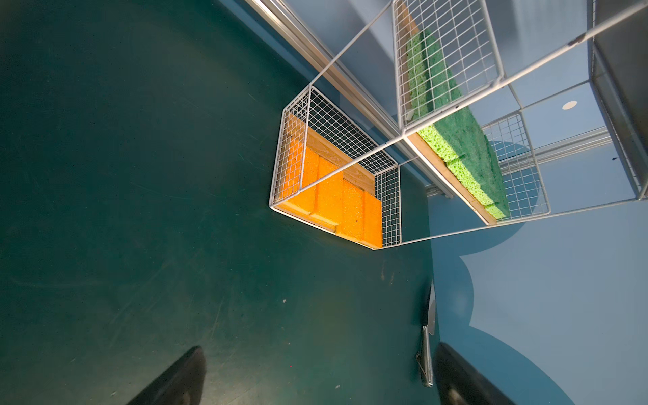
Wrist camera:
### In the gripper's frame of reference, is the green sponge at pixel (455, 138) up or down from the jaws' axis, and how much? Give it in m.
0.050 m up.

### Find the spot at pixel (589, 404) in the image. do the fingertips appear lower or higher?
Higher.

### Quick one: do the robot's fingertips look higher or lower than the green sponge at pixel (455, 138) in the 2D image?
Lower.

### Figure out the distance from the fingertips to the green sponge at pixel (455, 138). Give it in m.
0.228 m.

